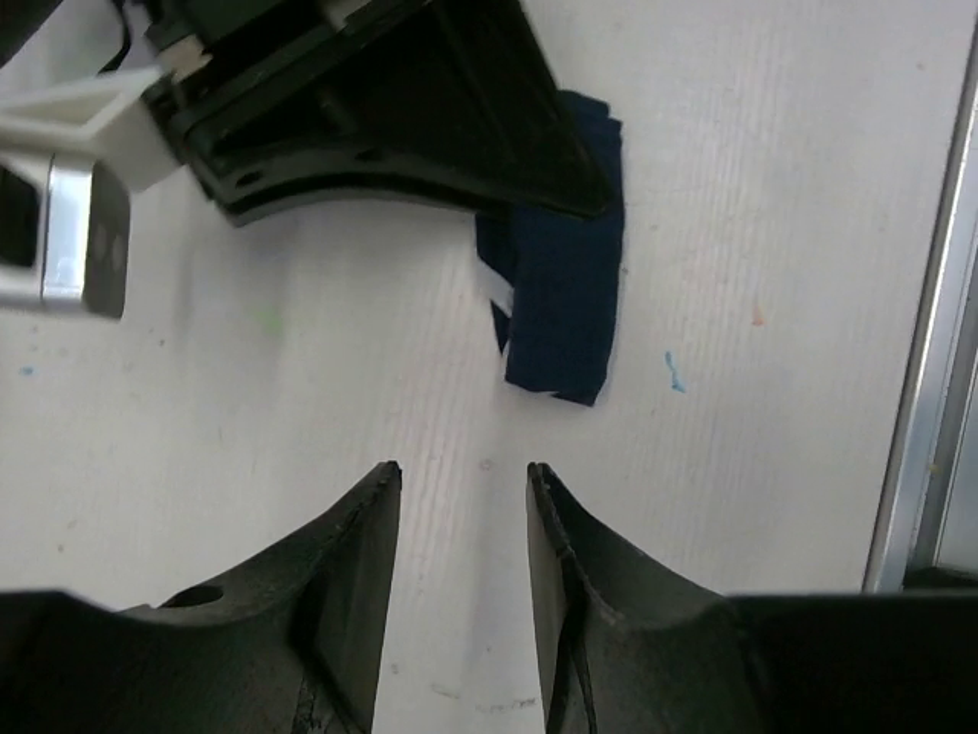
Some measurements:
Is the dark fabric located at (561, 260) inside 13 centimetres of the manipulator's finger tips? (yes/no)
Yes.
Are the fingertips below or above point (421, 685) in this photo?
Above.
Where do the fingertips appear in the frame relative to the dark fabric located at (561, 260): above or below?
Below.
